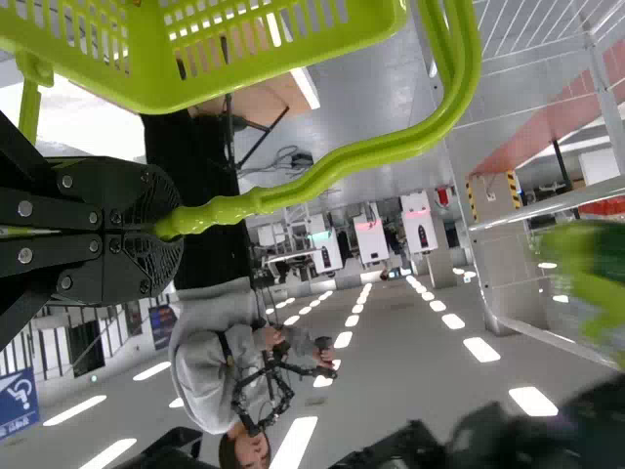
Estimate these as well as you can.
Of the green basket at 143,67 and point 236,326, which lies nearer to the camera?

The green basket at 143,67.

